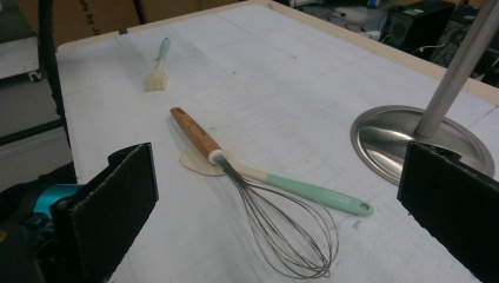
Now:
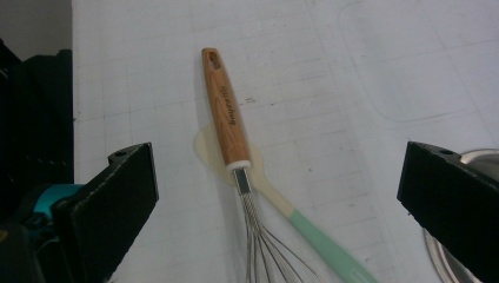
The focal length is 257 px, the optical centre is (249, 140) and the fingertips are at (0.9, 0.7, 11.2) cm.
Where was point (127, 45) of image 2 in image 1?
[113, 125]
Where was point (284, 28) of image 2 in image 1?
[221, 90]
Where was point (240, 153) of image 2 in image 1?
[216, 146]
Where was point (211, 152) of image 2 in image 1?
[194, 160]
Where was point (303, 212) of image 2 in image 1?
[276, 176]
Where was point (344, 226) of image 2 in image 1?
[308, 174]
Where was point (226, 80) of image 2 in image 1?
[192, 119]
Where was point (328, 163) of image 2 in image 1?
[280, 144]
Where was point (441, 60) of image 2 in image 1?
[323, 79]
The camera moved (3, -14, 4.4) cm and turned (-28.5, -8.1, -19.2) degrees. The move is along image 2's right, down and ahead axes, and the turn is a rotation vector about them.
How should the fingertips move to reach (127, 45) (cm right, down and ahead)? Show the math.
Same point in image 1: (113, 125)
Lens distortion: small
Corrected for the turn = (113, 125) rotated by (28.5, 8.1, 19.2) degrees = (170, -60)
Parallax in y = -60 − 45 = -105 px
Pixels from centre = -60 − 140 = -200 px
Depth = (focal length × move down − pixels from centre × move ahead) / parallax = (257 × (-14) − (-200) × 4.4) / (-105) = (-3598 − (-880)) / (-105) = -2718 / (-105) = 25.9 cm
Right of the camera ≈ -12.4 cm
Down from the camera ≈ -9.7 cm
Offset = (right, down, depth) − fingertips = (-12.4, -9.7, 25.9) − (0.9, 0.7, 11.2) = (-13.3, -10.4, 14.7) cm
If I closed now, would that point be between the fingertips? no
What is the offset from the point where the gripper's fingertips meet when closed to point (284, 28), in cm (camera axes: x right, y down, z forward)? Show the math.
Same point in image 1: (221, 90)
Lens distortion: small
Corrected for the turn = (221, 90) rotated by (28.5, 8.1, 19.2) degrees = (304, -71)
Parallax in y = -71 − 28 = -99 px
Pixels from centre = -71 − 140 = -211 px
Depth = (focal length × move down − pixels from centre × move ahead) / parallax = (257 × (-14) − (-211) × 4.4) / (-99) = (-3598 − (-928.4)) / (-99) = -2669.6 / (-99) = 27.0 cm
Right of the camera = (x − centre x) × depth / focal length = (284 − 249) × 27.0 / 257 = 3.7 cm
Down from the camera = (y − centre y) × depth / focal length = (28 − 140) × 27.0 / 257 = -11.8 cm
Offset = (right, down, depth) − fingertips = (3.7, -11.8, 27.0) − (0.9, 0.7, 11.2) = (2.8, -12.5, 15.8) cm
If I closed now, would that point be between the fingertips? no
